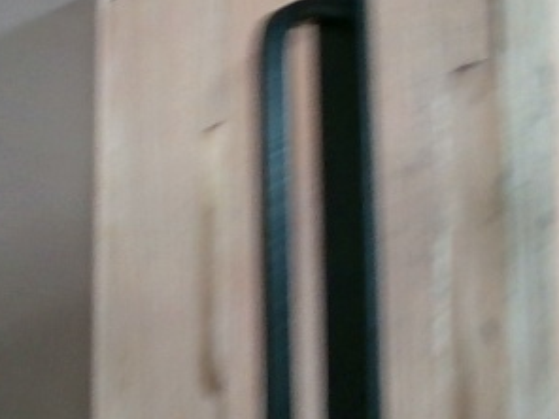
> the depth at the handle at (333, 219)?
around 22.0 centimetres
> the depth at the drawer at (174, 276)?
around 34.6 centimetres
> the depth at point (184, 368)?
around 33.6 centimetres
